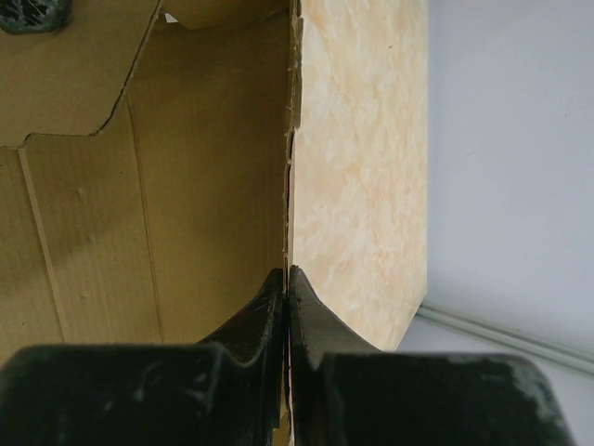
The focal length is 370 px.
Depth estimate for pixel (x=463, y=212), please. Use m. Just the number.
0.590

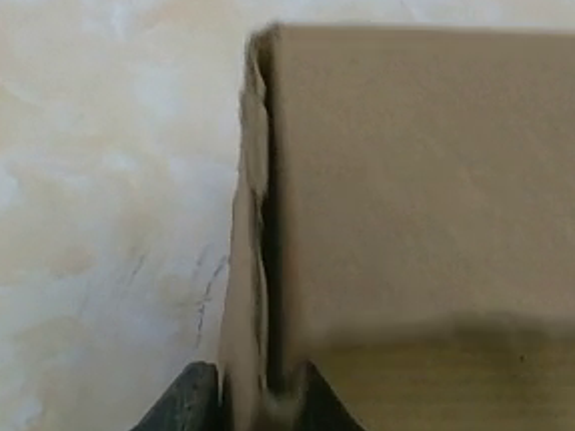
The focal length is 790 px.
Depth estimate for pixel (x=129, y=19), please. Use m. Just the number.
0.210

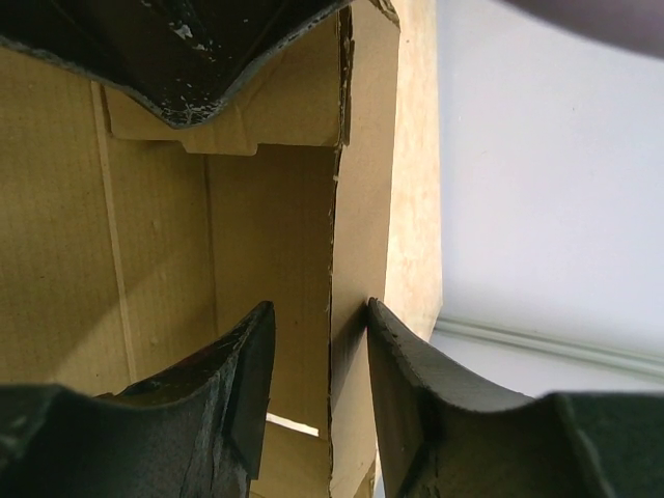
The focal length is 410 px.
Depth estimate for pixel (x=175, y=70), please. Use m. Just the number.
0.091

